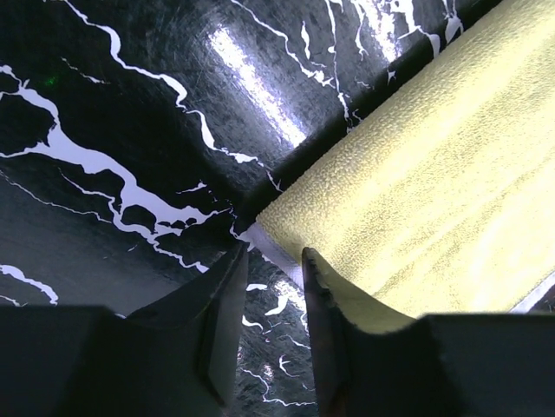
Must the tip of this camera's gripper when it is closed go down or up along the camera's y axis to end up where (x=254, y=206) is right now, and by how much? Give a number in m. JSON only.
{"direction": "up", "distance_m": 0.022}

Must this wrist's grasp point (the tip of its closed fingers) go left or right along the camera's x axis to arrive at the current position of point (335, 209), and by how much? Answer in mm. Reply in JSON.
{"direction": "right", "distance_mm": 27}

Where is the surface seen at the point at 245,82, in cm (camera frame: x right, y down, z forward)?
(-1.2, -4.7, 12.3)

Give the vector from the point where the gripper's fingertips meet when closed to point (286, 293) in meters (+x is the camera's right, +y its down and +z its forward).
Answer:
(0.006, 0.024, 0.030)

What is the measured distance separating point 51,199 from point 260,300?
10.4 centimetres

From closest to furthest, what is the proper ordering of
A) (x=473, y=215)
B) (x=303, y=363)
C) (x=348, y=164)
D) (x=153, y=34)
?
(x=153, y=34), (x=348, y=164), (x=473, y=215), (x=303, y=363)

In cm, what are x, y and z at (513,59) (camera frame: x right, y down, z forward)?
(10.3, -6.6, 14.6)

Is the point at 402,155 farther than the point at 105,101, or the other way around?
the point at 402,155

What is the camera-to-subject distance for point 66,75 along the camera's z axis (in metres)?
0.102

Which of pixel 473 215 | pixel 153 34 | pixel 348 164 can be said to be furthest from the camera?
pixel 473 215

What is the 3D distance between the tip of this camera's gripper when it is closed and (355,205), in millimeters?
43

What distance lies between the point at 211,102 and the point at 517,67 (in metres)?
0.136

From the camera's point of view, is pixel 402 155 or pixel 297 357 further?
pixel 297 357

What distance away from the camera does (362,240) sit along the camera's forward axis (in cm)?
16.4

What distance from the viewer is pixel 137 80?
0.361 ft

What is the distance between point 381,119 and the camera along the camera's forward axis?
142mm

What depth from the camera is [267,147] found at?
0.138 m

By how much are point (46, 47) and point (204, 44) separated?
0.046 m

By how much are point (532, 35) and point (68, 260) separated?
212 millimetres

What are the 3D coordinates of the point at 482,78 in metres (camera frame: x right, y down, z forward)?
(0.088, -0.057, 0.144)

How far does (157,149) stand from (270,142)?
4.4 centimetres

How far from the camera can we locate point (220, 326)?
86 millimetres

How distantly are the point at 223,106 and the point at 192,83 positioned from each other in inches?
0.52

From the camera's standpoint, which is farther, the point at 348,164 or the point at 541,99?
the point at 541,99

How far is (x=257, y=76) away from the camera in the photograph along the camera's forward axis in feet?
0.405

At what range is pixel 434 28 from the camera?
0.141 metres

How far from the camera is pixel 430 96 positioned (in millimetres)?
141
